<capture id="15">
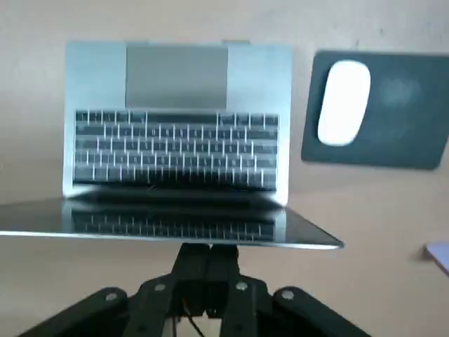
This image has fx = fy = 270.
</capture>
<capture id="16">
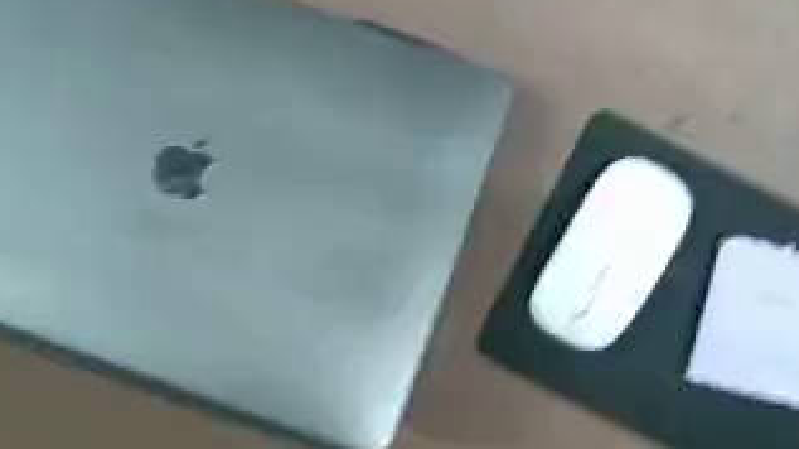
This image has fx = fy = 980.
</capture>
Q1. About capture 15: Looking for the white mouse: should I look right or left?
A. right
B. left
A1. A. right

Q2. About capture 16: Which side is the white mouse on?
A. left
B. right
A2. B. right

